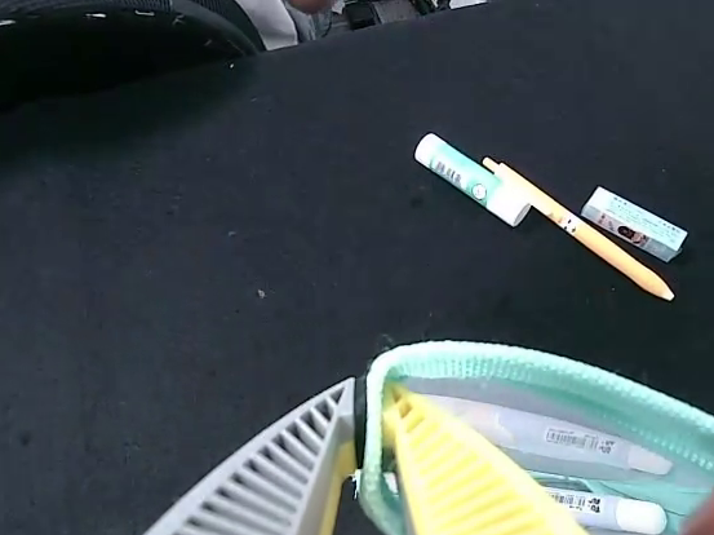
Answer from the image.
Query: Length of the mint-white glue stick seen at 473,180 (longest side)? Round it. Answer in a sentence.
Result: Based on the photo, the length of the mint-white glue stick seen at 473,180 is estimated at 7 centimeters.
Query: I'm about to grab the small eraser seen at 632,222. How wide is it? Round it. Answer in a sentence.
Result: Measured across, the small eraser seen at 632,222 comes to 2 centimeters.
Query: Give me the range from the camera to the orange pen seen at 580,234. Round it. Answer in a sentence.
Result: The range from the camera to the orange pen seen at 580,234 is 30 centimeters.
Query: How much distance separates the camera from the small eraser seen at 632,222? Round it. Answer in a sentence.
Result: The z-distance from the camera to the small eraser seen at 632,222 is 30 centimeters.
Query: Would the mint-white glue stick seen at 473,180 make it through a 3 centimeters-wide passage?
Result: Yes
Query: how long the small eraser seen at 632,222 is? Round it. Answer in a sentence.
Result: The estimated length of the small eraser seen at 632,222 is 5 centimeters.
